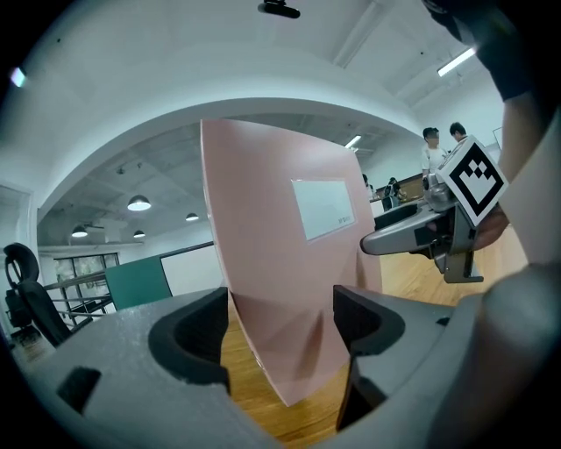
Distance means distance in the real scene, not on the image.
How far is it from the point at (360, 334) over to the point at (306, 302)? Tell me briefly.

About 5.1cm, straight-line.

how far the point at (163, 200) from the point at (219, 202)
Tell me briefly.

I get 624.4cm.

whether the point at (391, 150) is farther from the viewer than the point at (360, 334)
Answer yes or no.

yes

Roughly how far is the point at (375, 181) from the point at (261, 320) in the actual scene? Tell me briefly.

It's about 552.7cm.

Checking: how far is the point at (219, 202) from my camera right now? Tell me briefly.

Estimated at 9.3cm.

